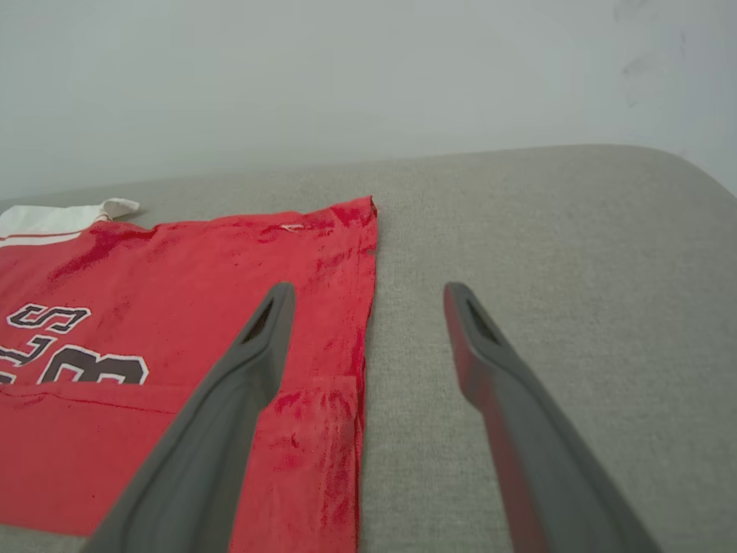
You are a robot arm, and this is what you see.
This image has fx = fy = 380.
Which of these two is further from the camera: the surface at x=298, y=391, the surface at x=23, y=136? Reply in plain English. -> I think the surface at x=23, y=136.
Camera distance of the surface at x=421, y=309? Give it in meters. No need to be exact. Reply in plain English. -> About 0.25 m.
distance from camera to the surface at x=445, y=409? Give it in meters. No need to be exact. Reply in plain English. -> Close to 0.21 m.
